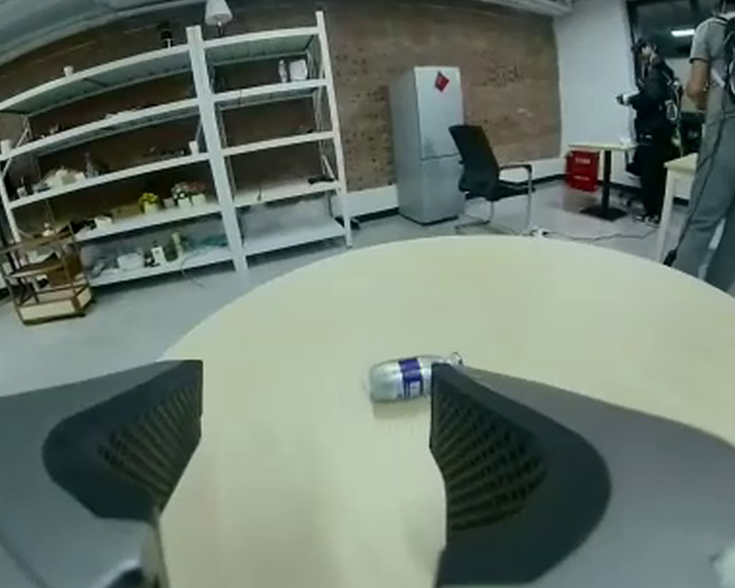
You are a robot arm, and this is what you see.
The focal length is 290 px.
Find the distance between the spot at pixel (167, 240) and the camera. Measure in centimetres.
=> 239
Give me the depth of the spot at pixel (161, 136). Measure in centimetres.
=> 197
How far is the spot at pixel (331, 240) from the spot at pixel (161, 136)? Measure in centimetres.
=> 193
Estimate depth: the spot at pixel (382, 252). Measure in centimetres.
=> 69
Estimate how far the spot at pixel (167, 240) lies from the spot at pixel (440, 190) in the physical scene. Measure in centimetres.
=> 275
Hey, which is nearer the camera, the spot at pixel (331, 240) or the spot at pixel (153, 68)?
=> spot at pixel (153, 68)
Can you measure the spot at pixel (153, 68) to the spot at pixel (364, 118)? Measure in centimetres.
=> 210
Range to the spot at pixel (440, 190)? Measure in centimetres.
=> 277
